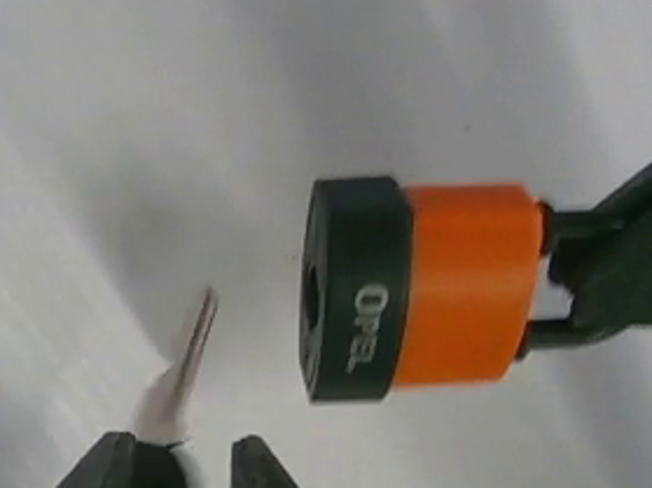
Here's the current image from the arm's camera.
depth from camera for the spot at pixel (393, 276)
roughly 168 mm
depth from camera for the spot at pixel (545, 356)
roughly 322 mm
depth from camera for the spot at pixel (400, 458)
roughly 259 mm
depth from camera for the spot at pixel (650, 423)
roughly 366 mm
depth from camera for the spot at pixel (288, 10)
roughly 261 mm
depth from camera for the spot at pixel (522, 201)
roughly 177 mm
